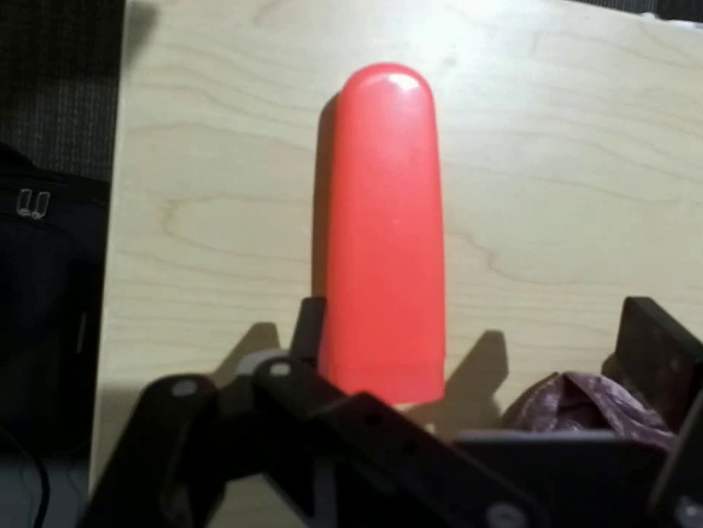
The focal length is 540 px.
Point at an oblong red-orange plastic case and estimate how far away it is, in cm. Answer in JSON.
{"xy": [381, 358], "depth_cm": 17.4}
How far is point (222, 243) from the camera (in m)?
0.190
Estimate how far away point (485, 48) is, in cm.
20.2
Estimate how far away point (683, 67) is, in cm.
21.9
